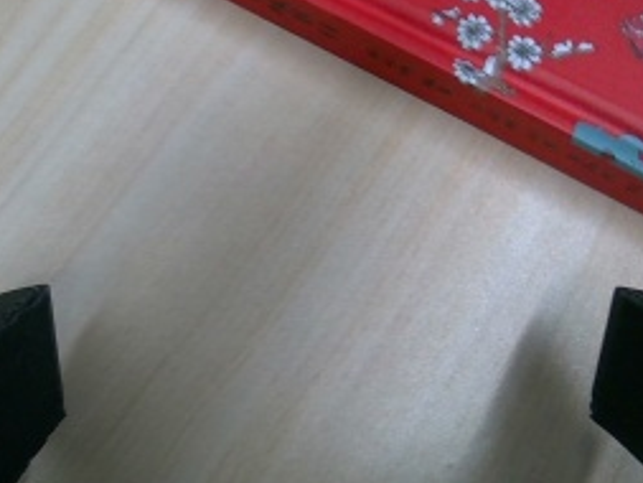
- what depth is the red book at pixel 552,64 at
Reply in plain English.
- The red book at pixel 552,64 appears at a camera distance of 0.110 meters.
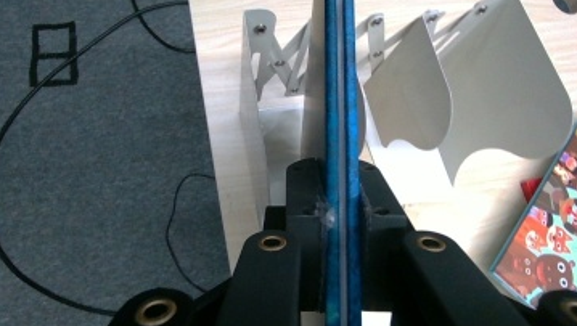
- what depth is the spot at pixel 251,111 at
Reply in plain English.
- The spot at pixel 251,111 appears at a camera distance of 0.284 meters.
